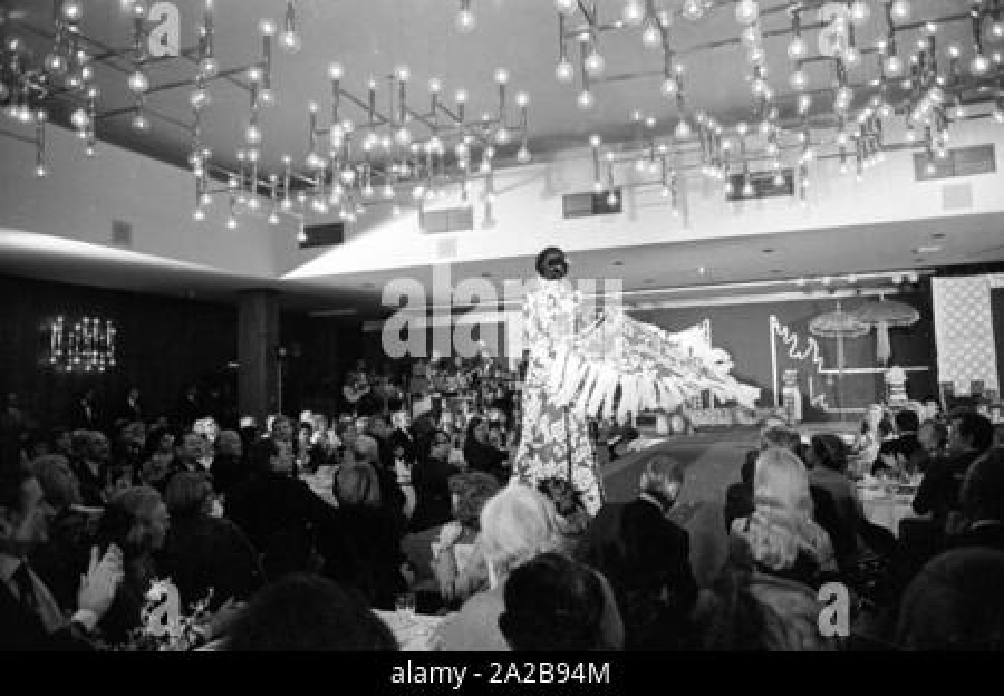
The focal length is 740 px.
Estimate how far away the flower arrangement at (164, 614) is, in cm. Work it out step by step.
Opposite edges: (127, 646), (211, 591)
Real size ≈ 30.5 cm
Size in the image = sqrt((211 - 127)^2 + (646 - 591)^2) = 100 px
Distance = focal length * real size / size in the image = 740 * 30.5 / 100 = 225.7 cm
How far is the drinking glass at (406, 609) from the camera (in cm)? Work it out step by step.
Opposite edges: (405, 590), (406, 624)
Real size ≈ 12.2 cm
Size in the image = sqrt((406 - 405)^2 + (624 - 590)^2) = 34 px
Distance = focal length * real size / size in the image = 740 * 12.2 / 34 = 265.5 cm
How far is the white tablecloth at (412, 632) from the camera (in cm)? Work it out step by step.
Opposite edges: (379, 617), (443, 618)
Real size ≈ 21.7 cm
Size in the image = sqrt((443 - 379)^2 + (618 - 617)^2) = 64 px
Distance = focal length * real size / size in the image = 740 * 21.7 / 64 = 250.9 cm
